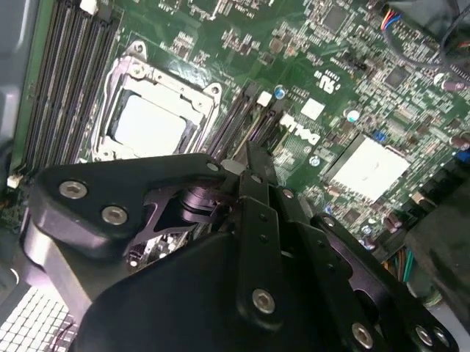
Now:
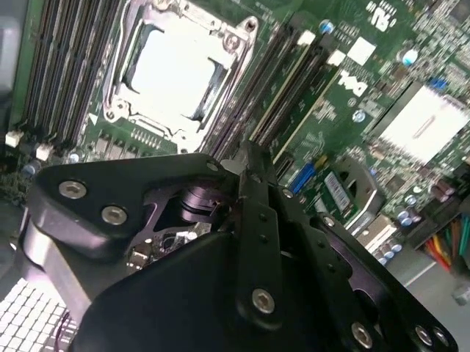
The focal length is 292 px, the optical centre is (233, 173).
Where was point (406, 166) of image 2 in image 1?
[360, 202]
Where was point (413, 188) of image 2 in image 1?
[368, 219]
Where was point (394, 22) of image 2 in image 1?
[339, 86]
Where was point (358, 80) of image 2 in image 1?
[312, 132]
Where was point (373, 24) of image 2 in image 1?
[321, 88]
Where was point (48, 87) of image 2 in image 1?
[43, 137]
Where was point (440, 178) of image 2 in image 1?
[391, 211]
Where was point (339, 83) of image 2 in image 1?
[296, 134]
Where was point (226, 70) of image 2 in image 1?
[196, 126]
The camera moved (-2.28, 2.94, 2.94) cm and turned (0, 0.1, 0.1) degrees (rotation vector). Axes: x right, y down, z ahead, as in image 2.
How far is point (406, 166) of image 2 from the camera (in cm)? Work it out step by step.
Same point in image 1: (360, 202)
Lens distortion: small
Corrected for the turn = (360, 202) rotated by (0, -0.1, -0.1) degrees = (359, 202)
Parallax in x = 359 - 406 = -47 px
Pixels from centre = 359 - 233 = 126 px
Depth = (focal length * move right - pixels from centre * move ahead) / parallax = (292 * (-2.28) - 126 * 2.94) / (-47) = (-665.76 - 370.44) / (-47) = -1036.2 / (-47) = 22.0 cm
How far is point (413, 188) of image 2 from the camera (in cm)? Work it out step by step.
Same point in image 1: (368, 219)
Lens distortion: small
Corrected for the turn = (368, 219) rotated by (0, -0.1, -0.1) degrees = (367, 219)
Parallax in x = 367 - 413 = -46 px
Pixels from centre = 367 - 233 = 134 px
Depth = (focal length * move right - pixels from centre * move ahead) / parallax = (292 * (-2.28) - 134 * 2.94) / (-46) = (-665.76 - 393.96) / (-46) = -1059.72 / (-46) = 23.0 cm
